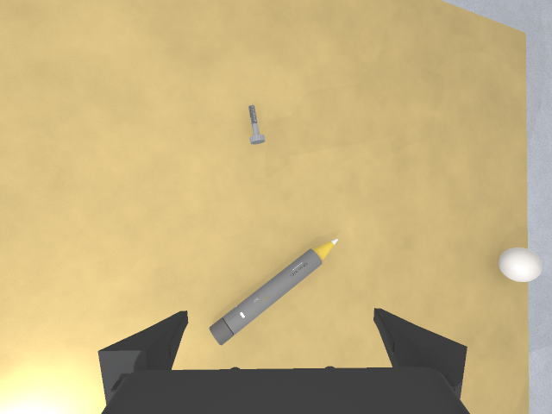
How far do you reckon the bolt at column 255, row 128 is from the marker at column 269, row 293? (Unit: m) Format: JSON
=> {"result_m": 0.153}
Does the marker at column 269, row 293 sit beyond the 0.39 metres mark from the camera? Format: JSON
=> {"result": false}
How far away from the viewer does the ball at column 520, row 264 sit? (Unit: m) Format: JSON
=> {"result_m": 0.342}
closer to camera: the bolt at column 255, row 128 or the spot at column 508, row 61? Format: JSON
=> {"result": "bolt at column 255, row 128"}
